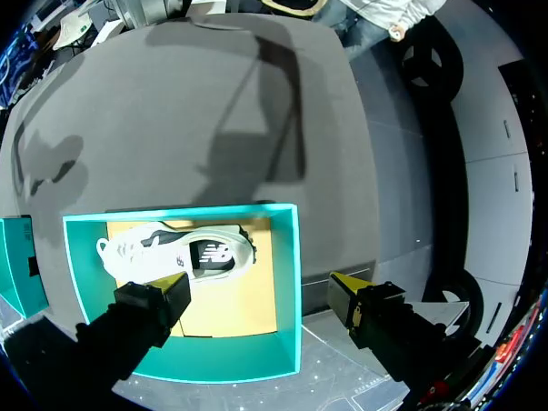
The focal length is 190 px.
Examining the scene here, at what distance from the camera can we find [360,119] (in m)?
0.442

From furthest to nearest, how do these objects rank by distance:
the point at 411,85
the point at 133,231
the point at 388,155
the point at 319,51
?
the point at 411,85 > the point at 388,155 > the point at 319,51 > the point at 133,231

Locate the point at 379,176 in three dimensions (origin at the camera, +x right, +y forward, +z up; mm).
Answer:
(849, 1373, 230)

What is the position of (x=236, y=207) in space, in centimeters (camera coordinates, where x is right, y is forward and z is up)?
(-4.4, 22.7, -0.3)

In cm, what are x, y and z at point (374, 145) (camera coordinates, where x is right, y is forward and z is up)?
(83.1, 137.5, 48.8)

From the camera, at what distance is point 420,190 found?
1.500 meters

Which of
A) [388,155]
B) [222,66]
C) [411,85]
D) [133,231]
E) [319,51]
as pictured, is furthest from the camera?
[411,85]

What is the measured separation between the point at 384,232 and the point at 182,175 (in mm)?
1525

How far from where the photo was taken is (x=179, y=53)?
33.6cm

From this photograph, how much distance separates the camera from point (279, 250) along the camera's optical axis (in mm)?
319

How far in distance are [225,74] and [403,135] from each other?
179.7 centimetres

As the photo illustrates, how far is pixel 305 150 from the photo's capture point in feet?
1.317

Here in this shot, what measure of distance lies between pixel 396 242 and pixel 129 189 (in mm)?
1788

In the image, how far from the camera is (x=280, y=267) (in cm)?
32.0

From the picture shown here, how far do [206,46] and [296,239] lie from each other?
512 millimetres

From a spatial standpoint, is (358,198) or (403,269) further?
(403,269)

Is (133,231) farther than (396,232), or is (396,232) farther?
(396,232)

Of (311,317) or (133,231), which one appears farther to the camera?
(311,317)

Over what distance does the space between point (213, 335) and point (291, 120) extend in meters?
0.507

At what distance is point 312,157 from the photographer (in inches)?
15.92

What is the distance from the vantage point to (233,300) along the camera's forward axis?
353 mm

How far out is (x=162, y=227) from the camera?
0.997ft

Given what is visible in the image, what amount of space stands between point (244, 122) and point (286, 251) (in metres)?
0.271
